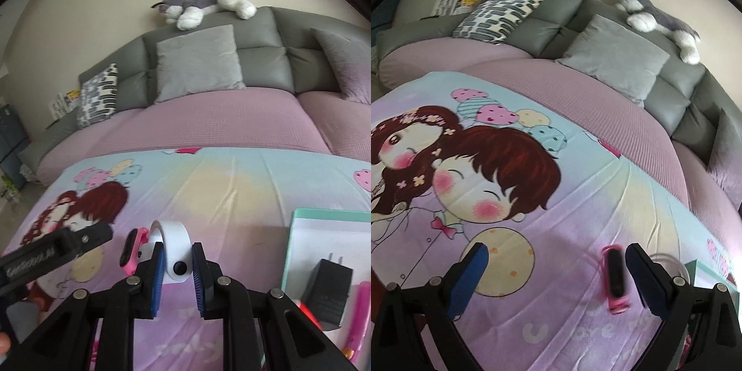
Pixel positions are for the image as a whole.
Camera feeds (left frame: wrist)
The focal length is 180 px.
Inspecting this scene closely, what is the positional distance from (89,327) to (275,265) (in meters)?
0.155

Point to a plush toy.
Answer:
(201, 10)

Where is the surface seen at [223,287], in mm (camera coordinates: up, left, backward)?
(-46, -18, -69)

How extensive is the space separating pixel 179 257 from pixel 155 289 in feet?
0.126

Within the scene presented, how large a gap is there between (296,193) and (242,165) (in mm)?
95

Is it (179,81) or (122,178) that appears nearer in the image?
(122,178)

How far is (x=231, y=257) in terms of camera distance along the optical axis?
15.7 centimetres

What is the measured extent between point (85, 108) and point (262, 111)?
1.038 meters

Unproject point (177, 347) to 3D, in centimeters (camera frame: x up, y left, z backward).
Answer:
(-13.9, 0.5, -10.3)

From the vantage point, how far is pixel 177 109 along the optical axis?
567mm

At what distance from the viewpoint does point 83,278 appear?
18.1 cm

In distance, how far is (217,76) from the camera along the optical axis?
0.610 metres

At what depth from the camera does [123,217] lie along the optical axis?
241 millimetres

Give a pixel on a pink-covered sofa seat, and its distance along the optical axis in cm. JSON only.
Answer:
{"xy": [216, 125], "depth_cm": 40.2}

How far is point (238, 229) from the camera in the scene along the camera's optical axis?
0.177m

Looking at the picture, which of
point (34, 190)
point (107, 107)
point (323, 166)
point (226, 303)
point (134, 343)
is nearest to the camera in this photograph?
point (226, 303)

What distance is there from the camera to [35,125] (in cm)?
178.1

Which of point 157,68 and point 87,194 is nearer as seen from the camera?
point 87,194

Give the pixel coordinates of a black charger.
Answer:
(327,297)

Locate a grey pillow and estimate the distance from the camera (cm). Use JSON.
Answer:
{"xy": [198, 59], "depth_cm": 61.6}

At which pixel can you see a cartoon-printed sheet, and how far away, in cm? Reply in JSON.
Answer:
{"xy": [229, 194], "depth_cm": 21.7}

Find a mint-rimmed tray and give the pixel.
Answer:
(294, 243)

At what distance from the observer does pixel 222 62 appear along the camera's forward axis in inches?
23.21
